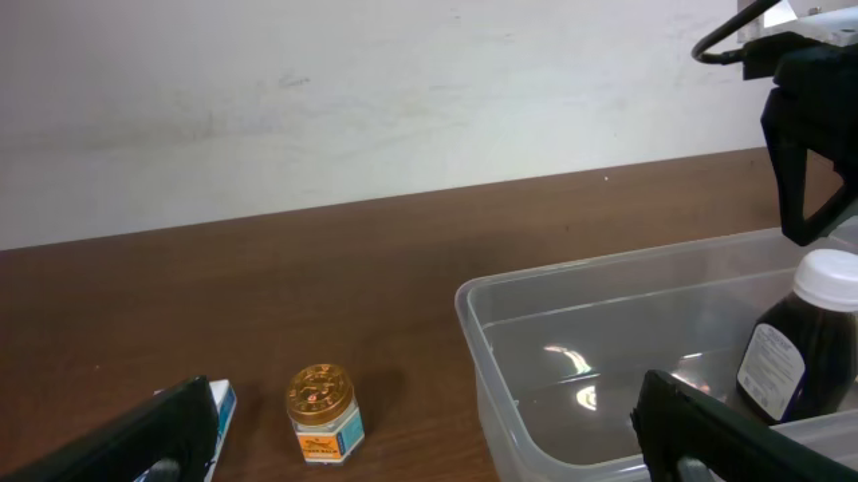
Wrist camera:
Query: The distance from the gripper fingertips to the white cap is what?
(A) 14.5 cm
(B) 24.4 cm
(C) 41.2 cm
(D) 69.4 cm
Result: (B) 24.4 cm
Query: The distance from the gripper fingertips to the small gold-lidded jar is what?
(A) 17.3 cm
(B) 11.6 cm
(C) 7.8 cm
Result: (A) 17.3 cm
